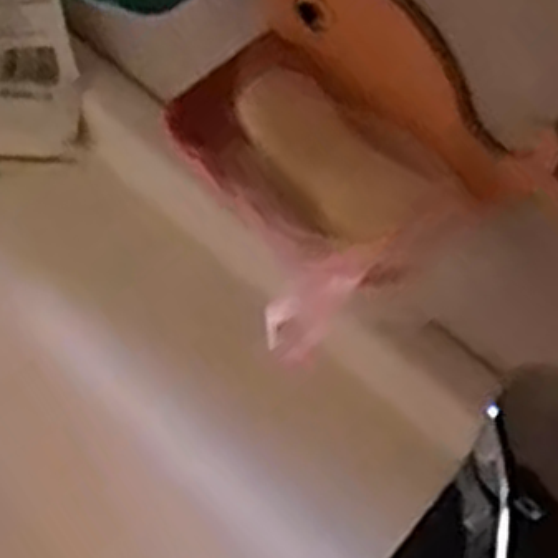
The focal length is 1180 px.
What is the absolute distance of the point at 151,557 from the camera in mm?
658

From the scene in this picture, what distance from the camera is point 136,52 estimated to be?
61.2cm

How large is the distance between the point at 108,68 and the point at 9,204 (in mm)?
92

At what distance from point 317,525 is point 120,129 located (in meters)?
0.25

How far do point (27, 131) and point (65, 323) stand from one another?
113 millimetres

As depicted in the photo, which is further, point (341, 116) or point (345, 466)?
point (345, 466)

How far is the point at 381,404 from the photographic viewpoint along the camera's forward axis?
67.6cm

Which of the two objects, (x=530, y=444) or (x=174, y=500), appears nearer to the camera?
(x=530, y=444)

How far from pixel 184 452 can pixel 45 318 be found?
110mm

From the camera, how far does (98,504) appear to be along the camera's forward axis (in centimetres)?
63.7

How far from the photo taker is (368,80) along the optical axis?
54.3 centimetres

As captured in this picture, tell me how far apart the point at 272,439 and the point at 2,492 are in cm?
15.2

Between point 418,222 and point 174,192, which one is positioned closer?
point 418,222

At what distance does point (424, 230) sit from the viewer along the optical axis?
45.0 cm

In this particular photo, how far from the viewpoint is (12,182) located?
0.64m

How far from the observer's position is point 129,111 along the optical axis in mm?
635

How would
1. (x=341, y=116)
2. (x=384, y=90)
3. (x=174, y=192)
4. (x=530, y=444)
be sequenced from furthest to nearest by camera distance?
(x=174, y=192) → (x=384, y=90) → (x=341, y=116) → (x=530, y=444)

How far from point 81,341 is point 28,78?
0.497 ft

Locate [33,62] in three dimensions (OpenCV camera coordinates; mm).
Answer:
(-136, -120, 641)

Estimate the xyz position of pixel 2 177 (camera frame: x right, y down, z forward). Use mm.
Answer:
(-152, -55, 639)

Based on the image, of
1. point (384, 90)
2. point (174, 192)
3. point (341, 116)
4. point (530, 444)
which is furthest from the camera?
point (174, 192)

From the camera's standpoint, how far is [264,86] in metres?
0.48

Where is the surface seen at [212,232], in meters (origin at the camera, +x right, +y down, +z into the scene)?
(-0.036, -0.025, 0.635)
